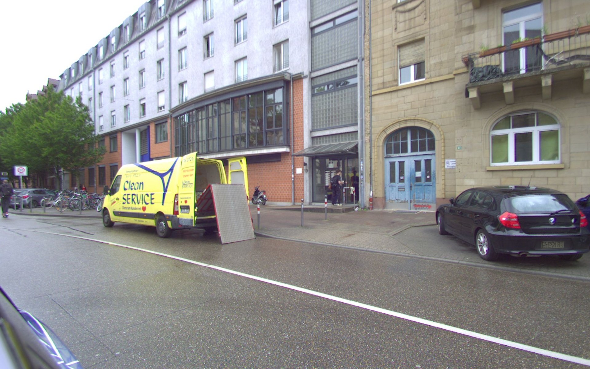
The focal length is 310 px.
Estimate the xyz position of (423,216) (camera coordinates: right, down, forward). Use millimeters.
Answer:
(5211, 1237, 11971)

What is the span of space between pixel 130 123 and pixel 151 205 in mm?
25909

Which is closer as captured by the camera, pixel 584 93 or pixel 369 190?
pixel 584 93

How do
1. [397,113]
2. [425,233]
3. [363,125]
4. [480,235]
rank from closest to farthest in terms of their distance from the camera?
1. [480,235]
2. [425,233]
3. [397,113]
4. [363,125]

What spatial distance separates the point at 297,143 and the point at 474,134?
350 inches

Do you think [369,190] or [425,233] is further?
[369,190]

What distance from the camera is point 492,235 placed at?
605 centimetres

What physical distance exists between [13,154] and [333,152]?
43874mm

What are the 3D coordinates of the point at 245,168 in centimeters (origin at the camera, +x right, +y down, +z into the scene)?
(-143, -46, 990)

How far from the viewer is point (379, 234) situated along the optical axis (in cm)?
897

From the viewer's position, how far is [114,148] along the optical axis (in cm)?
3474

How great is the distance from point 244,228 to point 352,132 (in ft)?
28.9

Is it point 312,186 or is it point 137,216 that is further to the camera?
point 312,186

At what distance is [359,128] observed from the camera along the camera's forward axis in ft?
49.0

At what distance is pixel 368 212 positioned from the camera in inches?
540

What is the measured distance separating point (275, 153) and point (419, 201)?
8680 mm

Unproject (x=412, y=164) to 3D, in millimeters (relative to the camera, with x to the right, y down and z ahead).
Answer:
(5444, -803, 13624)

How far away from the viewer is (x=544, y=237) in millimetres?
5348

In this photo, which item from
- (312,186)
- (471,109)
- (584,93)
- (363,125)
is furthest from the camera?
(312,186)

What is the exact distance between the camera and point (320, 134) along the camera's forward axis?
16.8 metres

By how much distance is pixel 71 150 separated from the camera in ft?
118

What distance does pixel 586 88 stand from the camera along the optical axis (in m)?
9.48

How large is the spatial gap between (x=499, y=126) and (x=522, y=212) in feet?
24.1
